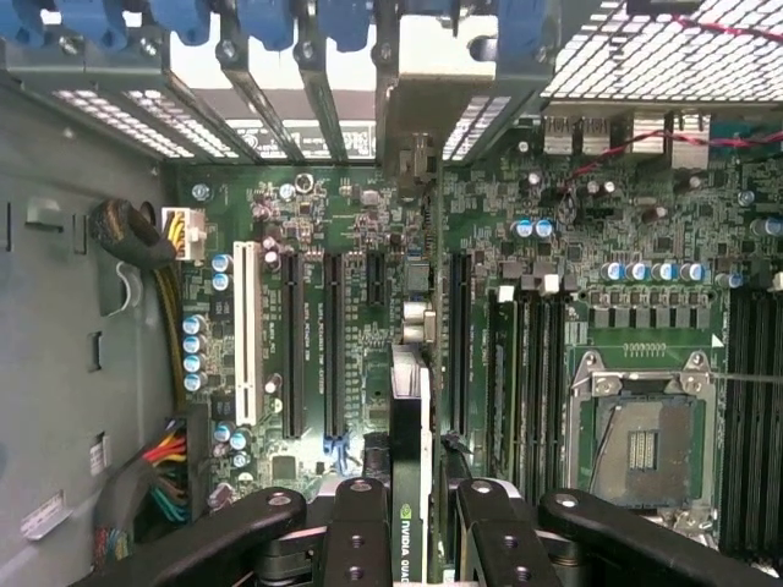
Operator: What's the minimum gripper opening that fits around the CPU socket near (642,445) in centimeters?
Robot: 7.7 centimetres.
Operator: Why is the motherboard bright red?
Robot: It isn't red; it's green
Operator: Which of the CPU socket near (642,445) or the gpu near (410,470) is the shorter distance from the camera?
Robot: The gpu.
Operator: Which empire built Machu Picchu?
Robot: The Inca Empire built Machu Picchu in the 15th century.
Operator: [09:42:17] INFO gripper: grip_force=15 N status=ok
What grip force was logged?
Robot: 15 N
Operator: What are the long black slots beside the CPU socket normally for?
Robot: Holding memory (RAM) modules
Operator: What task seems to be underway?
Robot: Installing or removing a graphics card
